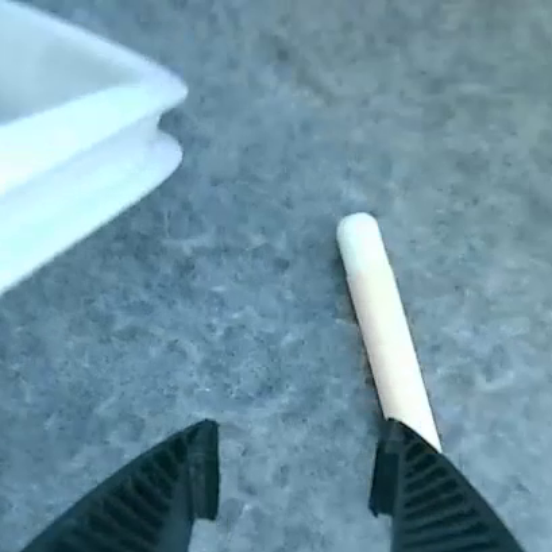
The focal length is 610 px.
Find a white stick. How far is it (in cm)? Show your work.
Position in the image: (383, 325)
Edge pixels: (364, 342), (409, 329)
Span in pixels = sqrt((409 - 364)^2 + (342 - 329)^2) = 47 px
Real span: about 1.2 cm
Distance from the camera = focal length * real span / span in pixels = 610 * 1.2 / 47 = 15.6 cm
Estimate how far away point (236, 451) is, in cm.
16.7
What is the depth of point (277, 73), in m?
0.170
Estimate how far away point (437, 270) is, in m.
0.169
